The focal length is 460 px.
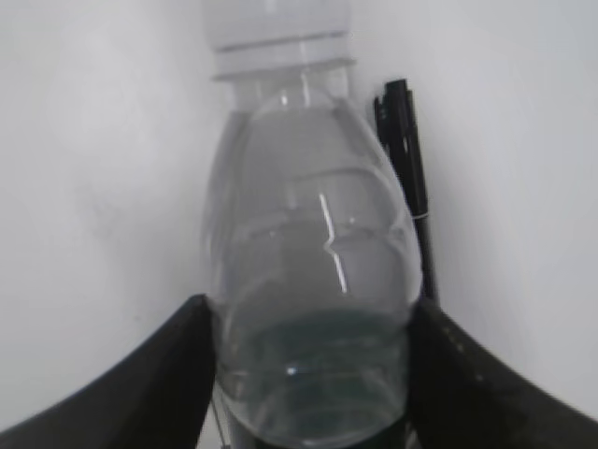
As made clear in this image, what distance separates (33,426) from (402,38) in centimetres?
15.0

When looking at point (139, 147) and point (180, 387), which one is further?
point (139, 147)

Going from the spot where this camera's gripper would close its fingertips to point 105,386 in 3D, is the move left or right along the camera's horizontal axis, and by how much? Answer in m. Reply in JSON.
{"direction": "left", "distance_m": 0.035}

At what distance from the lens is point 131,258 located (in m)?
0.166

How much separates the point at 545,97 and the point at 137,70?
147mm

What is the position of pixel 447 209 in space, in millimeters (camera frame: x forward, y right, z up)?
(179, 58, 0)

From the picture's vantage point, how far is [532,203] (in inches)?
7.24

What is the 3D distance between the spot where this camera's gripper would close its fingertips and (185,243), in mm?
69

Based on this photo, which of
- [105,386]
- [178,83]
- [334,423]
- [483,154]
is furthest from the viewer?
[483,154]

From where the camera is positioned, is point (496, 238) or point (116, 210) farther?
point (496, 238)

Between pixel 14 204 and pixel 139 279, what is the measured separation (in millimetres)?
48

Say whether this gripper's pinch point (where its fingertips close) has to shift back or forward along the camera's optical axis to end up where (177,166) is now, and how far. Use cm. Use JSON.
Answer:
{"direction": "forward", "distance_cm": 4.1}

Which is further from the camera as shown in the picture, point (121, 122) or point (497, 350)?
point (497, 350)

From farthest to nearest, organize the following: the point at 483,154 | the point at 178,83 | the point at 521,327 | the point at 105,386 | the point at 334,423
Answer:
the point at 521,327 → the point at 483,154 → the point at 178,83 → the point at 334,423 → the point at 105,386

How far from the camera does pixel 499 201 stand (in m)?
0.182

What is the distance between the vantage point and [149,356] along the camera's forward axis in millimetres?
88

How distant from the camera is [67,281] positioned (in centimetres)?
16.5

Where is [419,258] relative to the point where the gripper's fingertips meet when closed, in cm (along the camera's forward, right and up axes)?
(5.3, 4.2, 1.7)

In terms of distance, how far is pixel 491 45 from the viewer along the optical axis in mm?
166

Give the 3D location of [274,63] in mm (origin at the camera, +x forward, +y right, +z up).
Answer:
(155, -8, 49)

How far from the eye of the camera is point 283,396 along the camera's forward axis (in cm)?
10.1

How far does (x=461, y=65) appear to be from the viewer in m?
0.166

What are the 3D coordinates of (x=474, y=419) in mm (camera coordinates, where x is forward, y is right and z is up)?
(75, 28, -34)

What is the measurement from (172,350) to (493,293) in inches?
5.77

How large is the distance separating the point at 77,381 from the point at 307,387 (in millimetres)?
117

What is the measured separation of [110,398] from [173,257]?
97 millimetres

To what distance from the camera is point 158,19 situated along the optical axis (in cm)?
14.8
